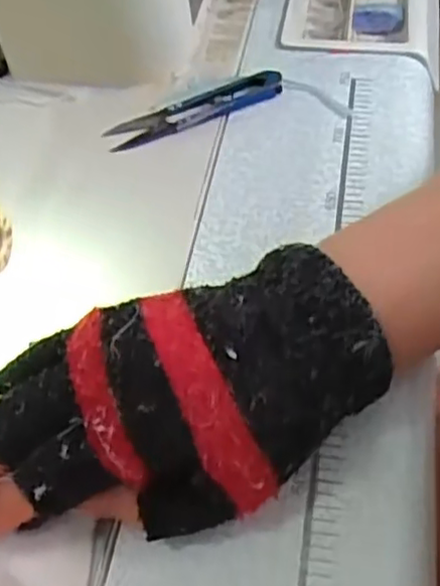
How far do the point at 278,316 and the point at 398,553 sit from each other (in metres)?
0.096

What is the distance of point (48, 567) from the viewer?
24.1cm

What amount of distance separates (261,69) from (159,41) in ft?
0.203

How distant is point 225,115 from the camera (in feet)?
1.271

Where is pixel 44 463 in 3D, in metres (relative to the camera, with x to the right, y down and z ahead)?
(-0.058, 0.056, 0.220)

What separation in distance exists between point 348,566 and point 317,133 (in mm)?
234

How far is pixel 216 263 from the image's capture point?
1.064ft

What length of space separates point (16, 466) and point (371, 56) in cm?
32.0

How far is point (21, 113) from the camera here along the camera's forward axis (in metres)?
0.413

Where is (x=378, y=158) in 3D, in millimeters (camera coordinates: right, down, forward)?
(85, -72, 362)

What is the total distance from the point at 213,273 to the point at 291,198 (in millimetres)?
61

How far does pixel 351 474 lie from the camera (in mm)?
256

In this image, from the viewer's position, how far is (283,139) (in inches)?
14.81

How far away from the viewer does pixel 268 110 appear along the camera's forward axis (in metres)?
0.392

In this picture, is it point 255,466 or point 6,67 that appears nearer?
point 255,466

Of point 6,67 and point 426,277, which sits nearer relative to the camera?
point 426,277

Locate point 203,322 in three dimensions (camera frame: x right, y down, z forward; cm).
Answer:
(-0.6, 1.1, 23.6)

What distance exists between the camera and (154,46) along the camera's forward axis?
1.316 ft

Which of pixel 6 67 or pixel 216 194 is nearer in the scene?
pixel 216 194

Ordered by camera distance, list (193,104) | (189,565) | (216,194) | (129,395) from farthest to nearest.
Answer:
(193,104) → (216,194) → (189,565) → (129,395)

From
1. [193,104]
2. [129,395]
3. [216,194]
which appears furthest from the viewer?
[193,104]

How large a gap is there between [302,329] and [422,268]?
0.187 feet

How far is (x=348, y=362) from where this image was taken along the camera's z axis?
9.19 inches
